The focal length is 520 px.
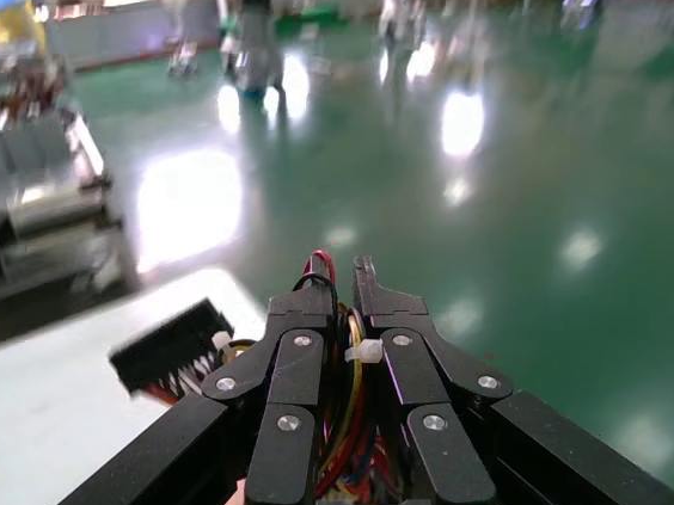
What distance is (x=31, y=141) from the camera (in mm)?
1619

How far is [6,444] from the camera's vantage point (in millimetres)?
812

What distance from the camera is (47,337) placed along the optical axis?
3.427 ft

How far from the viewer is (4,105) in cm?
161.4

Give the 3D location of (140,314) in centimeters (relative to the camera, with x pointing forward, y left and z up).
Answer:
(109.0, 42.2, -13.4)

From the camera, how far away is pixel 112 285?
171.9 cm

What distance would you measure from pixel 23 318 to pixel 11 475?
0.979 metres

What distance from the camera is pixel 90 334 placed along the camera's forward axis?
1.042 m

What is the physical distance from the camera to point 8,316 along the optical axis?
1.604 metres

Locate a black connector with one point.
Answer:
(167, 350)

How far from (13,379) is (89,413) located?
0.207 m

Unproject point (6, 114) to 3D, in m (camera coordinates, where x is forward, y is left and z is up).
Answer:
(1.610, 1.056, 0.443)

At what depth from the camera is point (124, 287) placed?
5.603 ft
